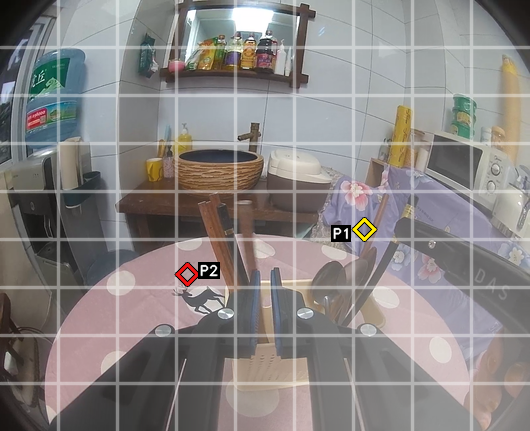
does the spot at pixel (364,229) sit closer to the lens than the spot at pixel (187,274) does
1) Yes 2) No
2
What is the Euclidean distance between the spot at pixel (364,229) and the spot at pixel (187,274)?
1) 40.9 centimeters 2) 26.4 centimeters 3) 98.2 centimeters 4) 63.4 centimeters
4
